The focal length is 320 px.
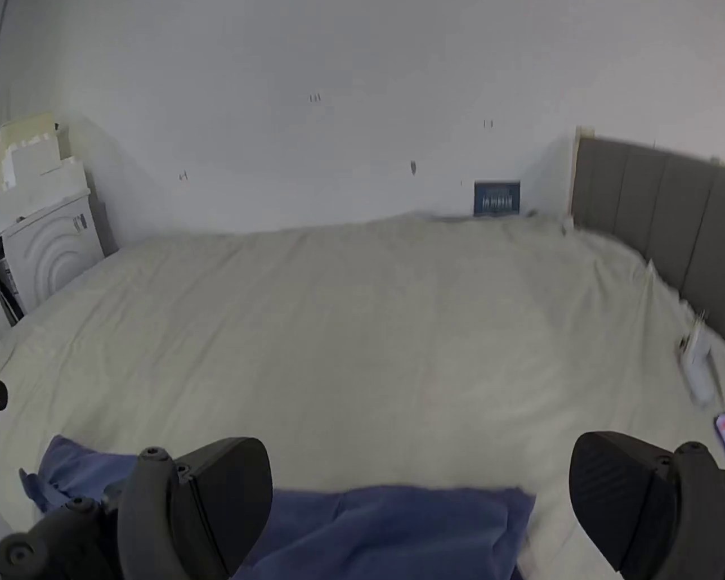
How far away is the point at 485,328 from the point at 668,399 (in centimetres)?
31.0

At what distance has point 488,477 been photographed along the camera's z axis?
0.940 feet

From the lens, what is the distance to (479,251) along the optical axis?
0.744 m

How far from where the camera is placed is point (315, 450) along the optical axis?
0.354 m

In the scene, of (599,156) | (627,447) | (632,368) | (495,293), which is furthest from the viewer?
(599,156)

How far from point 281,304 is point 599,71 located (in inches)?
51.73

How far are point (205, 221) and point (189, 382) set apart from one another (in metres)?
1.027

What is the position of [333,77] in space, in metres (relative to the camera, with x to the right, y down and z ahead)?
(-0.133, -0.736, 0.970)

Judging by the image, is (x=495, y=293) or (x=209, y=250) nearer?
(x=495, y=293)

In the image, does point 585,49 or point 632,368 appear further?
point 585,49

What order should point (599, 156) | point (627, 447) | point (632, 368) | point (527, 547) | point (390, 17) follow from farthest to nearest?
point (390, 17), point (599, 156), point (632, 368), point (527, 547), point (627, 447)

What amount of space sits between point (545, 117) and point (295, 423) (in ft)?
3.919

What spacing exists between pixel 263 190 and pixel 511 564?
1.302m

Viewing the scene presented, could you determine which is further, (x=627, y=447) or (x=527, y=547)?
(x=527, y=547)

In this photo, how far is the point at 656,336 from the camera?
0.367m

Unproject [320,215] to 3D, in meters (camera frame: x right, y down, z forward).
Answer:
(-0.167, -0.284, 1.219)

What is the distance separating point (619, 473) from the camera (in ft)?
0.182

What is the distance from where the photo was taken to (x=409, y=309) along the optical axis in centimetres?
57.4

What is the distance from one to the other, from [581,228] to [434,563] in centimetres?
91.0

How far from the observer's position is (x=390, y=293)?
2.077ft

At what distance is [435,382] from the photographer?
1.375ft

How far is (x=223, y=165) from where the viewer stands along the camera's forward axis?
1179 millimetres

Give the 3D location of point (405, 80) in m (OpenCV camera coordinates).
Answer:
(0.118, -0.718, 0.942)
